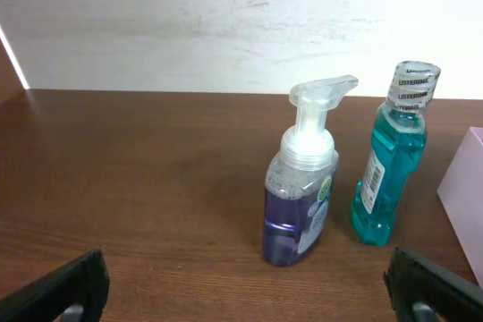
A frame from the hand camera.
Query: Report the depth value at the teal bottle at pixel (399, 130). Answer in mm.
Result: 232 mm
